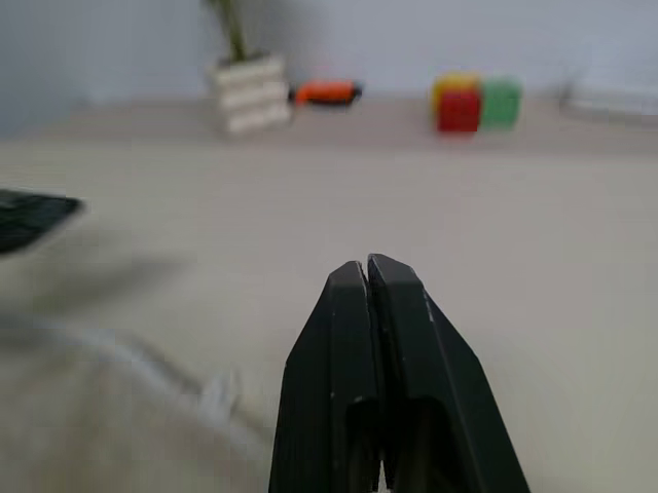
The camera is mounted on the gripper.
<question>Depth of the spot at pixel (x=192, y=391) from the viewer, in centimetres?</question>
<answer>Approximately 18.8 centimetres.</answer>
<question>The spot at pixel (x=160, y=460) is how far from the camera, in centimetres?</question>
<answer>Approximately 15.9 centimetres.</answer>
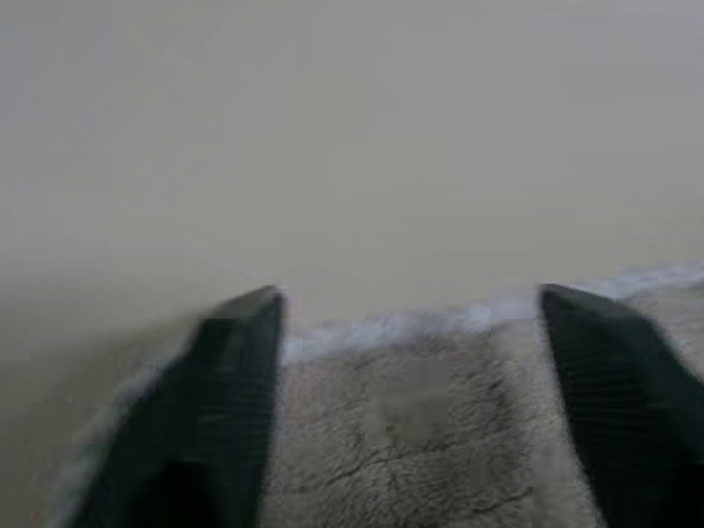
<question>Depth of the spot at pixel (x=372, y=482) from the viewer, in centimetres?</question>
<answer>Approximately 9.2 centimetres.</answer>
<question>The spot at pixel (x=476, y=515) is how far from the camera, in centimetres?</question>
<answer>Approximately 9.1 centimetres.</answer>
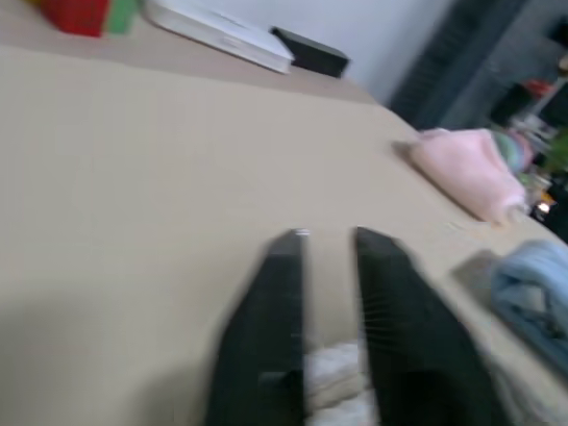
<question>Depth of the spot at pixel (x=493, y=392) from the viewer, in centimetres?</question>
<answer>Approximately 6.2 centimetres.</answer>
<question>The spot at pixel (x=567, y=345) is how far from the camera, in centimetres?</question>
<answer>Approximately 29.8 centimetres.</answer>
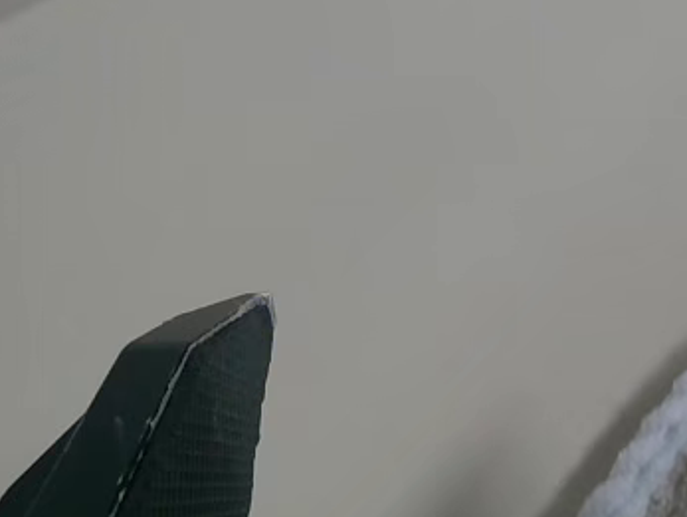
<question>Depth of the spot at pixel (x=626, y=500) from the viewer, in centimetres?</question>
<answer>Approximately 12.5 centimetres.</answer>
<question>The spot at pixel (x=131, y=436) is how far from the camera, in centimetres?</question>
<answer>Approximately 6.7 centimetres.</answer>
